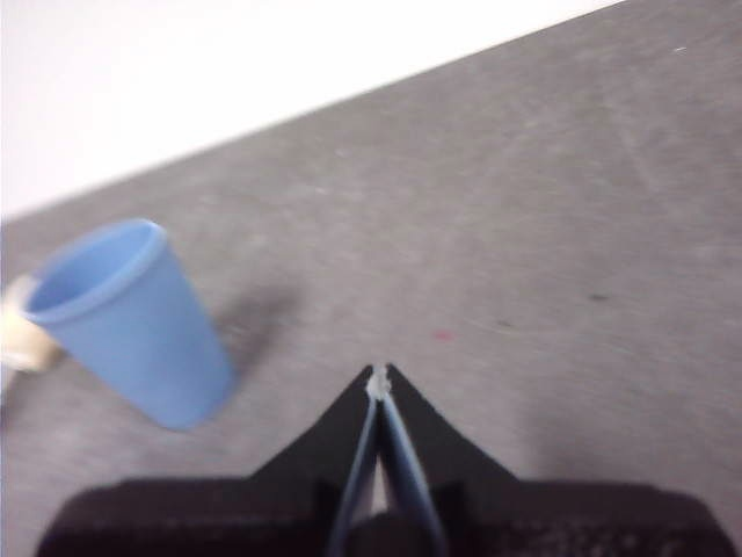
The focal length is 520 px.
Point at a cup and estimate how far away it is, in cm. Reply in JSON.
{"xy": [129, 319], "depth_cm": 26.5}
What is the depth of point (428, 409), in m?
0.104
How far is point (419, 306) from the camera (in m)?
0.330
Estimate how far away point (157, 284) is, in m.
0.274
